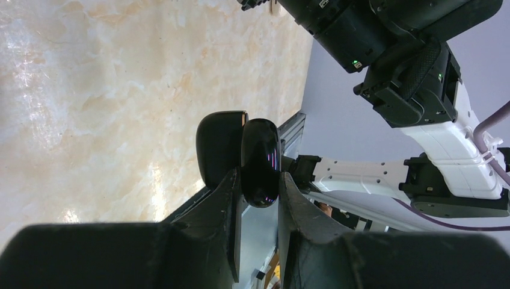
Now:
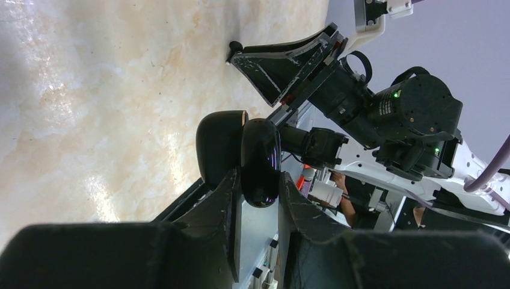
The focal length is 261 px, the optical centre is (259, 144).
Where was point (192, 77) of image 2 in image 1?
[197, 100]
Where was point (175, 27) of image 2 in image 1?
[188, 57]
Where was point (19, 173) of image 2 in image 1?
[58, 163]
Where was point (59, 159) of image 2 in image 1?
[88, 156]
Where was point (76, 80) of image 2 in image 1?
[111, 92]
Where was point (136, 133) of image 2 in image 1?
[149, 143]
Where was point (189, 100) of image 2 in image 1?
[193, 119]
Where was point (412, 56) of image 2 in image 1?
hidden
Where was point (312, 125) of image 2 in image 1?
[298, 154]
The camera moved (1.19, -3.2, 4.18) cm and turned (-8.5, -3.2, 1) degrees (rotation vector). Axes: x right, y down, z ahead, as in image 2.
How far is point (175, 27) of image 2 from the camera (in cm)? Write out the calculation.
In image 1: (188, 57)
Lens distortion: small
Corrected for the turn = (188, 57) rotated by (8.5, 3.2, -1) degrees = (198, 14)
Parallax in x = 198 - 175 = 23 px
Pixels from centre = 198 - 259 = -61 px
Depth = (focal length × move right - pixels from centre × move ahead) / parallax = (261 × 1.19 - (-61) × 4.18) / 23 = (310.59 - (-254.98)) / 23 = 565.57 / 23 = 24.6 cm
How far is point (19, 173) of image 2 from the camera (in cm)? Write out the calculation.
In image 1: (58, 163)
Lens distortion: small
Corrected for the turn = (58, 163) rotated by (8.5, 3.2, -1) degrees = (80, 127)
Parallax in x = 80 - 19 = 61 px
Pixels from centre = 80 - 259 = -179 px
Depth = (focal length × move right - pixels from centre × move ahead) / parallax = (261 × 1.19 - (-179) × 4.18) / 61 = (310.59 - (-748.22)) / 61 = 1058.81 / 61 = 17.4 cm
